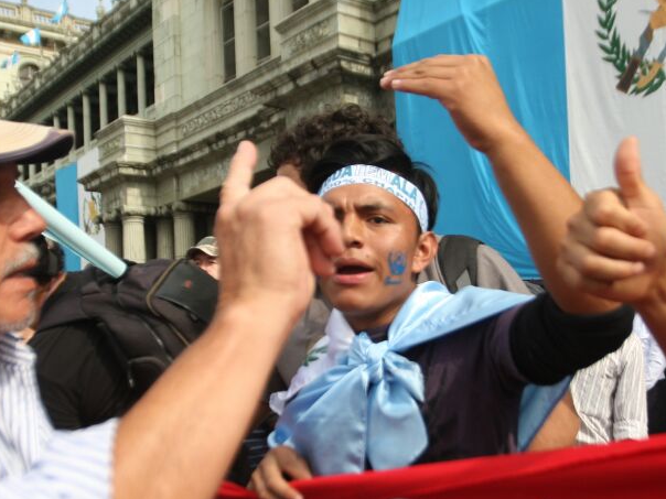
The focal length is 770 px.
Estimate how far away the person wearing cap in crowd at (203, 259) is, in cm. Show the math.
Opposite edges: (215, 237), (215, 279)
True size ≈ 29.1 cm
Apparent size = 279 - 237 = 42 px
Distance from the camera = focal length * true size / apparent size = 770 * 29.1 / 42 = 533.5 cm
